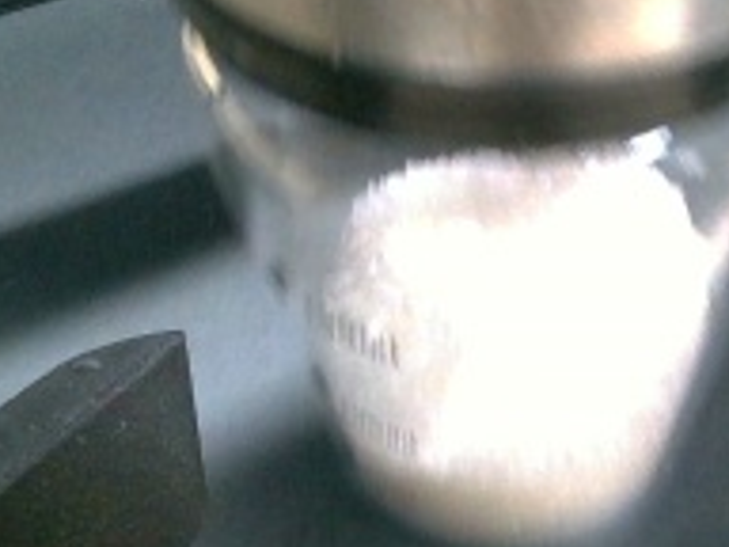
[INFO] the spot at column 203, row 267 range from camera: 23.6 centimeters
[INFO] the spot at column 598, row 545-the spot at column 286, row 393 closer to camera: The spot at column 598, row 545
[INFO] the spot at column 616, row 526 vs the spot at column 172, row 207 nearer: The spot at column 616, row 526
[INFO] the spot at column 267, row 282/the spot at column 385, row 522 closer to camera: The spot at column 385, row 522
